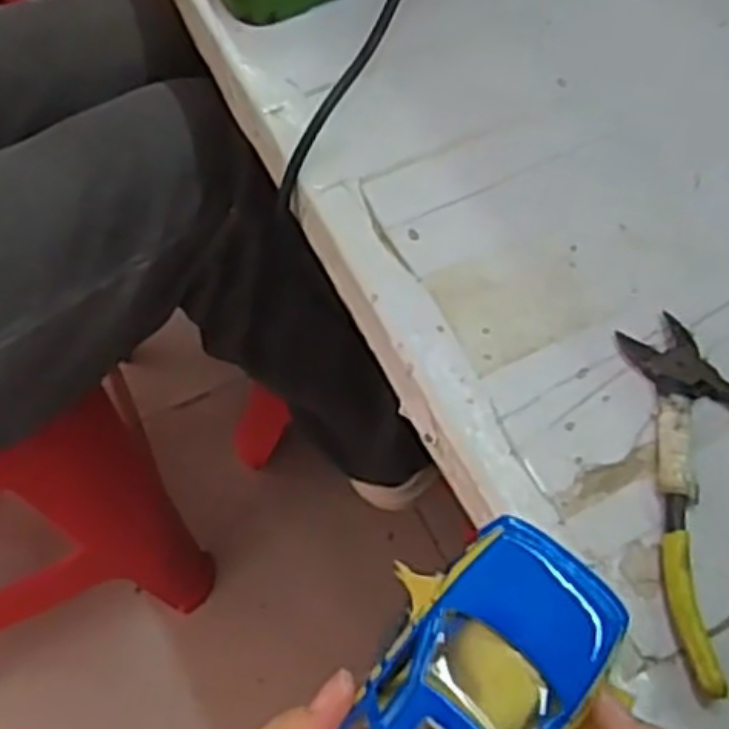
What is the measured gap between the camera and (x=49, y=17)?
2.047 feet

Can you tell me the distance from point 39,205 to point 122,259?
61 mm

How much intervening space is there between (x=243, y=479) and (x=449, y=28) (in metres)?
0.749

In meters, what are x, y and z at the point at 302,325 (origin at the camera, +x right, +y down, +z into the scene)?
(-0.045, -0.029, 0.685)

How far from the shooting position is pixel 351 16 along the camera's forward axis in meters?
0.507

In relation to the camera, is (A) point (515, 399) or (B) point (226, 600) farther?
(B) point (226, 600)

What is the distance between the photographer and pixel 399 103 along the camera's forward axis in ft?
1.578

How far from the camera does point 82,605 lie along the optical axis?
3.601 feet

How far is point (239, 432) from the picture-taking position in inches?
45.69

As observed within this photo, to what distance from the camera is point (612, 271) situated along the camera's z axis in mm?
442

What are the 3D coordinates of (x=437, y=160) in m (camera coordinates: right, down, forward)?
(0.037, -0.102, 0.469)

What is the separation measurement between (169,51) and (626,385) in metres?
0.380

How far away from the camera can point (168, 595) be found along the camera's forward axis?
3.537 ft

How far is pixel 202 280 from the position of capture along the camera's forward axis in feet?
2.108

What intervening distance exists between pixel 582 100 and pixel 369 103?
0.364ft

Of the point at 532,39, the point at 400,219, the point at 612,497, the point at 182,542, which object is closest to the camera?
the point at 612,497

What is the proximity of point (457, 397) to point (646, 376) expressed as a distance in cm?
8.1

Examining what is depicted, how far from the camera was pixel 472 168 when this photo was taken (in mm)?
467

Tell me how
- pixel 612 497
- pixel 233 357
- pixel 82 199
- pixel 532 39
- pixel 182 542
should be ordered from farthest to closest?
pixel 182 542 → pixel 233 357 → pixel 82 199 → pixel 532 39 → pixel 612 497

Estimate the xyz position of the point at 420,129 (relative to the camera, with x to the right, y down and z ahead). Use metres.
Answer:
(0.029, -0.119, 0.475)

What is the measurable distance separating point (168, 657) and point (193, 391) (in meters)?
0.331

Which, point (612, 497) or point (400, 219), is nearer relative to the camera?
point (612, 497)

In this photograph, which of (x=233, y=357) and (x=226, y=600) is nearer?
(x=233, y=357)
